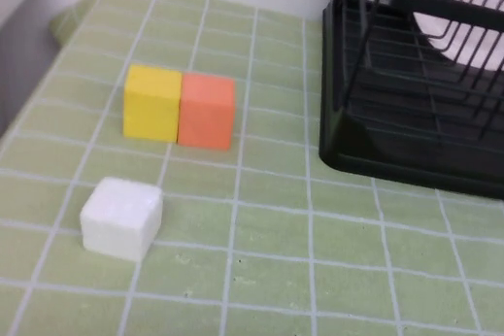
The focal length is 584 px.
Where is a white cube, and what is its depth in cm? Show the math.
Pixel: (121, 218)
Edge pixels: (82, 209), (159, 227)
Size in the image = sqrt((159 - 82)^2 + (227 - 209)^2) = 79 px
Actual size ≈ 4.4 cm
Distance = focal length * actual size / size in the image = 584 * 4.4 / 79 = 32.5 cm
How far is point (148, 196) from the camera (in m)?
0.330
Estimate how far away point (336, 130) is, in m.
0.425
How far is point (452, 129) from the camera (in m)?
0.458
